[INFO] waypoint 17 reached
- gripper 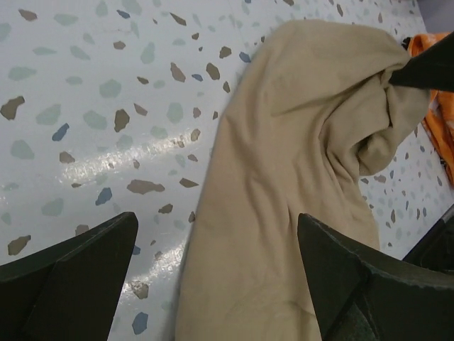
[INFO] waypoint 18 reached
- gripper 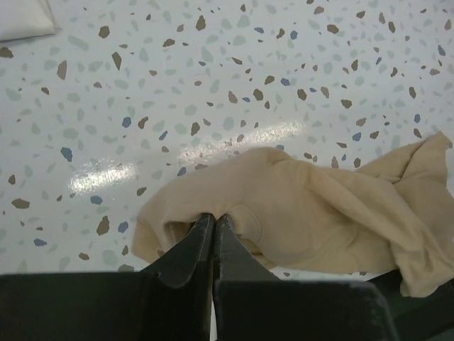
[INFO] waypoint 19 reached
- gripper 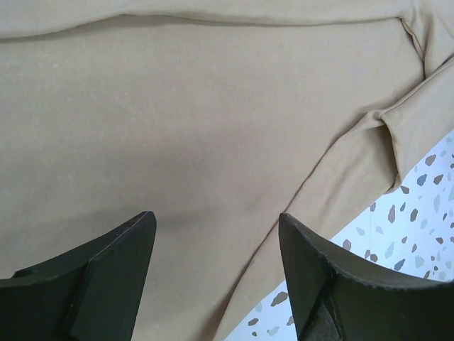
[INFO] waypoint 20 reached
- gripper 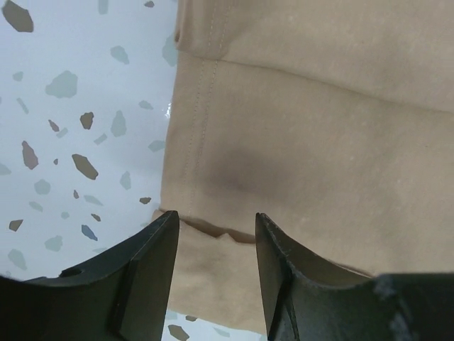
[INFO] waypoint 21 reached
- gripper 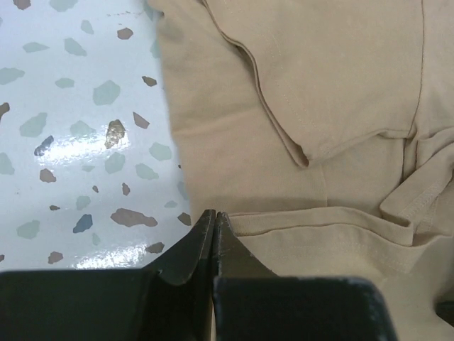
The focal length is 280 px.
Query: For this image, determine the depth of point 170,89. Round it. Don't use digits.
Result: Nineteen centimetres
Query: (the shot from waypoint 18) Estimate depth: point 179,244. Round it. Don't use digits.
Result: Ten centimetres
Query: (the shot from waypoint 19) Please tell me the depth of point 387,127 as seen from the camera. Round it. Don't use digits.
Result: Twenty-eight centimetres
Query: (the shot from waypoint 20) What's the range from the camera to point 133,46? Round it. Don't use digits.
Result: Fifteen centimetres
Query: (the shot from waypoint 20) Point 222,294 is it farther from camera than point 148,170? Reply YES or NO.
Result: YES
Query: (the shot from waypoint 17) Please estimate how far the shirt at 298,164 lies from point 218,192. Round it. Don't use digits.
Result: Ten centimetres
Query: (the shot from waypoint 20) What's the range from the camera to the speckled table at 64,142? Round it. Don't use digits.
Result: Eighteen centimetres
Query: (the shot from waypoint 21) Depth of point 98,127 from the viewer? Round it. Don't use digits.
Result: Nineteen centimetres
